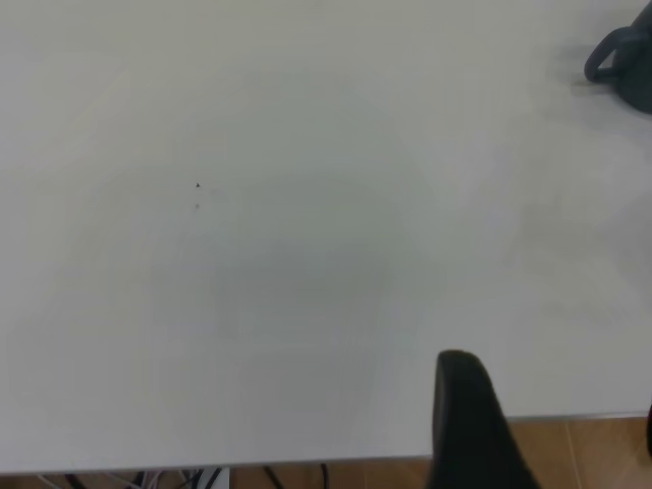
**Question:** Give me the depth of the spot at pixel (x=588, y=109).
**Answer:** Approximately 0.588 m

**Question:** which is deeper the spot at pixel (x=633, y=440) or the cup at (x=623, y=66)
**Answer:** The spot at pixel (x=633, y=440)

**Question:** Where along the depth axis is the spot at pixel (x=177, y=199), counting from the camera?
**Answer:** Approximately 0.544 m

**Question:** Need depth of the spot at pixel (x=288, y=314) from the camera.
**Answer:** Approximately 0.497 m

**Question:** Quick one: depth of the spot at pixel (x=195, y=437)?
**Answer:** Approximately 0.455 m

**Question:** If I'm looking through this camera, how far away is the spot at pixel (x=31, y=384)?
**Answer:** Approximately 0.473 m

